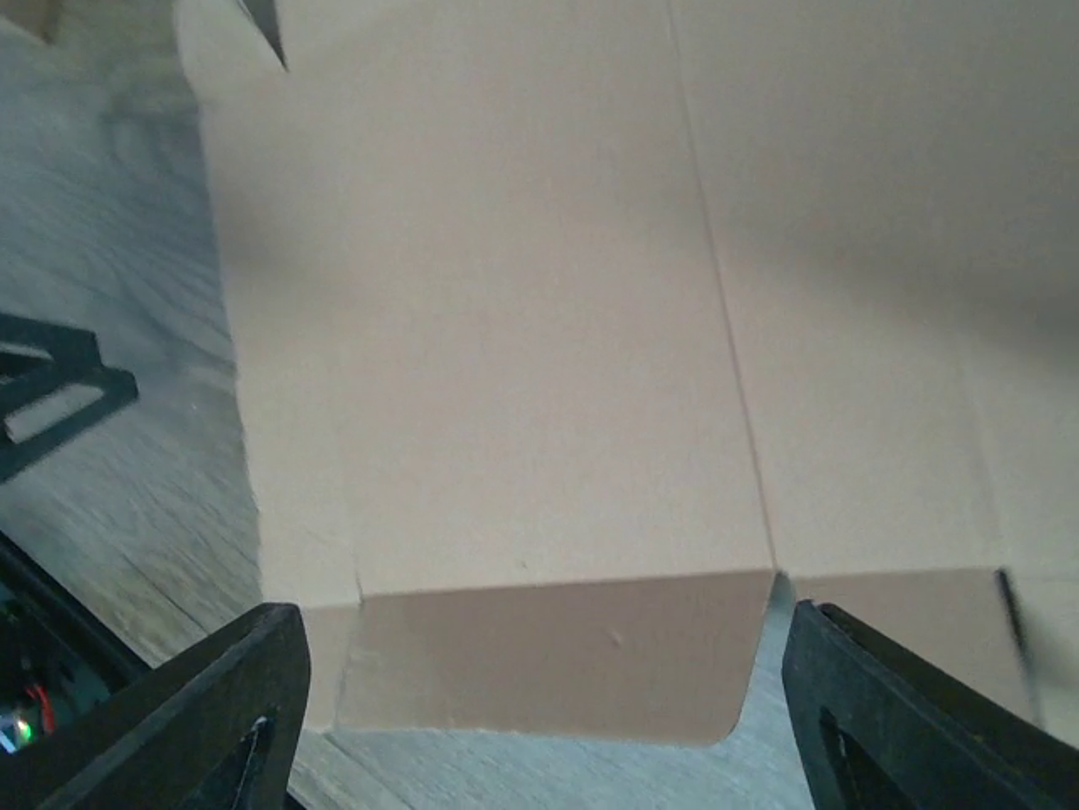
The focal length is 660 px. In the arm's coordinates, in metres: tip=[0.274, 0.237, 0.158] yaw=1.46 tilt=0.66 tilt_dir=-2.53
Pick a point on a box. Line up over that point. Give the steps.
Box: at (634, 304)
Going straight down, the gripper lands at: (736, 524)
Offset right in the image ≈ -0.035 m
Offset up in the image ≈ 0.076 m
Image right, in the arm's axes = (cos(yaw), sin(yaw)) = (cos(1.46), sin(1.46)) = (0.111, 0.994)
Image up, in the arm's axes = (-sin(yaw), cos(yaw)) = (-0.994, 0.111)
Move = offset right × image right + offset up × image up = -0.035 × (0.111, 0.994) + 0.076 × (-0.994, 0.111) = (-0.079, -0.026) m
Goal = tip + move = (0.274, 0.237) + (-0.079, -0.026) = (0.195, 0.211) m
Distance to move = √((-0.079)² + (-0.026)²) = 0.083 m
Lined up before the move (within 0.02 m)? 0.083 ≥ 0.02, so no
